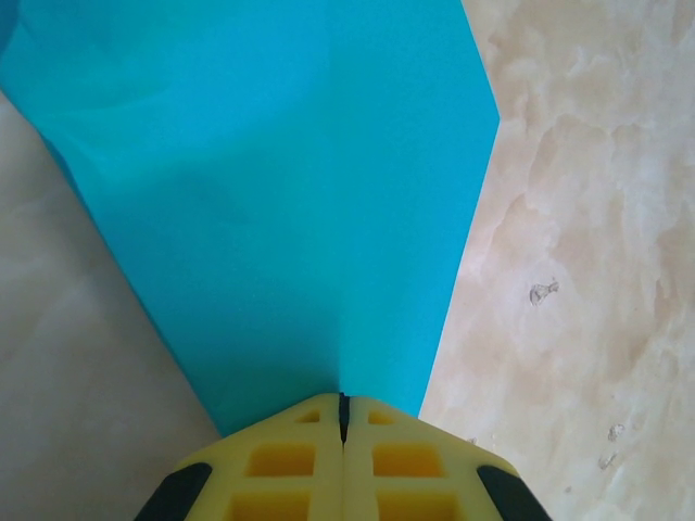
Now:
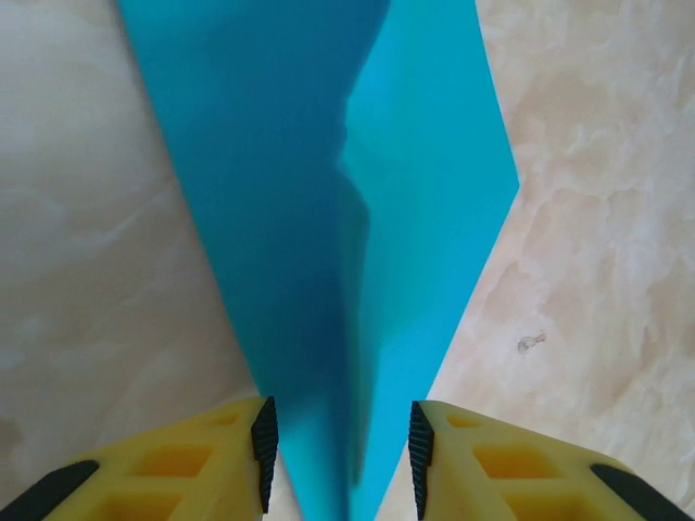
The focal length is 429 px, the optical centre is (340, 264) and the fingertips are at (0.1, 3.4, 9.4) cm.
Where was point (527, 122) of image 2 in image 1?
[525, 33]
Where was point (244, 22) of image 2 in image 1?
out of view
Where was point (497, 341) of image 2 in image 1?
[508, 288]
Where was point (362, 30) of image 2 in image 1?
out of view
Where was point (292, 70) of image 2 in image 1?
out of view
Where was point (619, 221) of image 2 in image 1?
[625, 160]
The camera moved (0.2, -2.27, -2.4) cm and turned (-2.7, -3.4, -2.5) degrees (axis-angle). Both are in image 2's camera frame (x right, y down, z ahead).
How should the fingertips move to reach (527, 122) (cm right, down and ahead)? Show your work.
Match in image 1: (525, 33)
Lens distortion: small
With the camera's turn undone = (525, 33) rotated by (2.7, 3.4, 2.5) degrees = (573, 8)
Disparity in y = 8 - 122 = -114 px
Pixels from centre = 8 - 264 = -256 px
Depth = (focal length * move down - pixels from centre * move ahead) / disparity = (429 * (-2.27) - (-256) * (-2.4)) / (-114) = (-973.83 - 614.4) / (-114) = -1588.23 / (-114) = 13.9 cm
Right of the camera = (x - centre x) * depth / focal length = (527 - 340) * 13.9 / 429 = 6.1 cm
Down from the camera = (y - centre y) * depth / focal length = (122 - 264) * 13.9 / 429 = -4.6 cm
From the fingertips = (right, down, depth) - fingertips = (6.1, -4.6, 13.9) - (0.1, 3.4, 9.4) = (6.0, -8.0, 4.5) cm
Between the fingers? no
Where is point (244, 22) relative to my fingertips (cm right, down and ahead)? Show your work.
Match in image 1: out of view, so can't triangulate
Depth: about 9.6 cm
Right of the camera = (x - centre x) * depth / focal length = (244 - 340) * 9.6 / 429 = -2.1 cm
Down from the camera = (y - centre y) * depth / focal length = (22 - 264) * 9.6 / 429 = -5.4 cm
From the fingertips = (right, down, depth) - fingertips = (-2.1, -5.4, 9.6) - (0.1, 3.4, 9.4) = (-2.2, -8.8, 0.2) cm
Between the fingers? no
